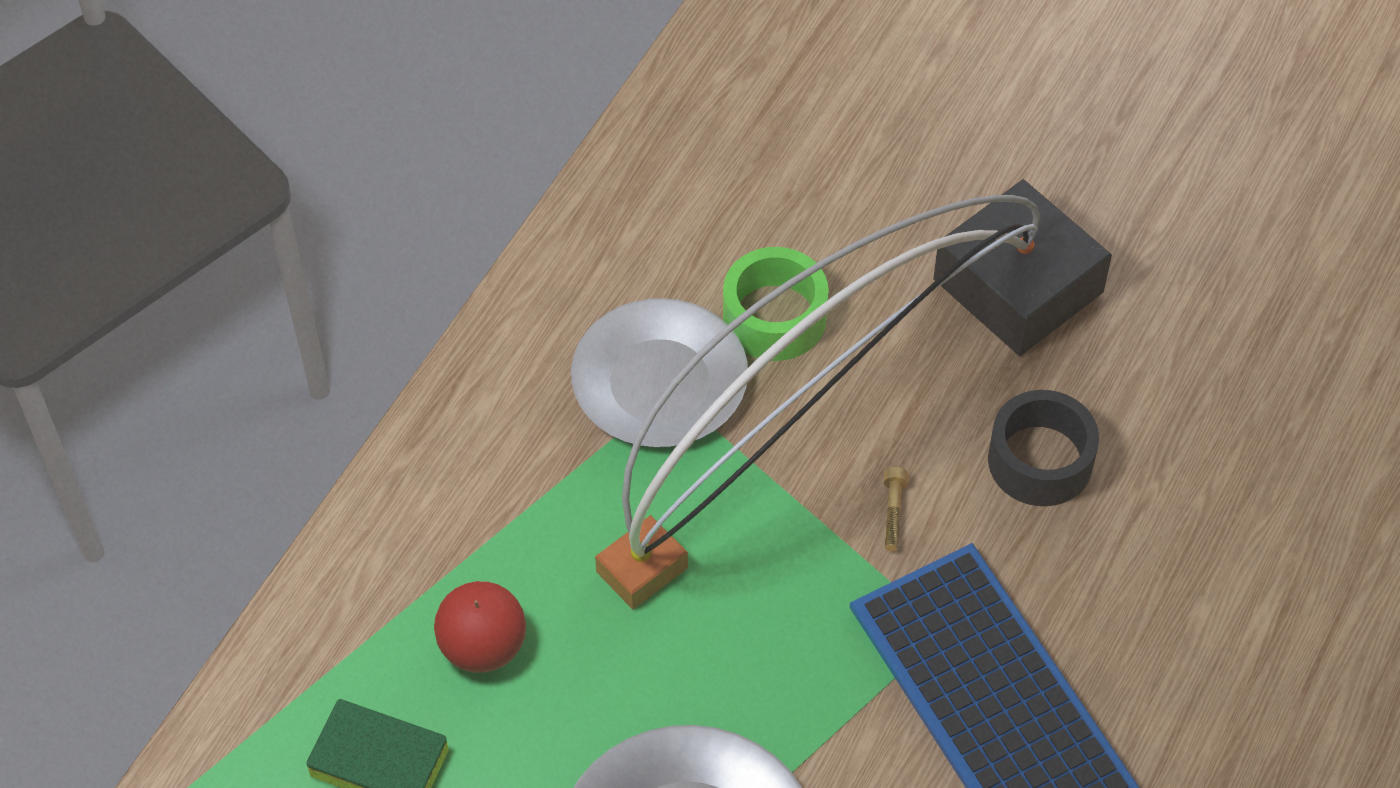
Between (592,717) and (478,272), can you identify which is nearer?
(592,717)

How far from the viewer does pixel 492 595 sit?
229.5cm

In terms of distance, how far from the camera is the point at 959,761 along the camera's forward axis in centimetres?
227.2

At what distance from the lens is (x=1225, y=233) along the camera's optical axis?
2.60m

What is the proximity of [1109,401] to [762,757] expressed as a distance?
50.7 cm

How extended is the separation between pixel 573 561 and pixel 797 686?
240 millimetres

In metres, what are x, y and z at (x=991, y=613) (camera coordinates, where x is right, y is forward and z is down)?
(0.263, 2.347, 0.198)

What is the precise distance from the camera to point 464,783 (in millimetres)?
2277

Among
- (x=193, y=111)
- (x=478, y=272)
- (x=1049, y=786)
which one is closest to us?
(x=1049, y=786)

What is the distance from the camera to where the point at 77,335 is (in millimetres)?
3106

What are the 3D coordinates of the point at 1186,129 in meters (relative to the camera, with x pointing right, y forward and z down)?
(0.498, 2.666, -0.271)

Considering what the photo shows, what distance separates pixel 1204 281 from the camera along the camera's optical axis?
256.5 cm

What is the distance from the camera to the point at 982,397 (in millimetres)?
2493

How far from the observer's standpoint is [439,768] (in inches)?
89.77

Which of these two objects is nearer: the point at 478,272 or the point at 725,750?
the point at 725,750

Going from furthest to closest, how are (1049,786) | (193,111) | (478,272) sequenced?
(478,272), (193,111), (1049,786)

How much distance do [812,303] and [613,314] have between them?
19.3 centimetres

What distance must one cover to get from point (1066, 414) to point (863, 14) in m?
0.55

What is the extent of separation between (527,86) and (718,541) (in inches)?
64.15

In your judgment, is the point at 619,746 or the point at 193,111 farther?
the point at 193,111

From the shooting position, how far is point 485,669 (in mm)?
2300

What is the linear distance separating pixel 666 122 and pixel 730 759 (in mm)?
721

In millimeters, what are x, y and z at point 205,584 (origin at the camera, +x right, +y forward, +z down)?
(-654, 3446, 252)
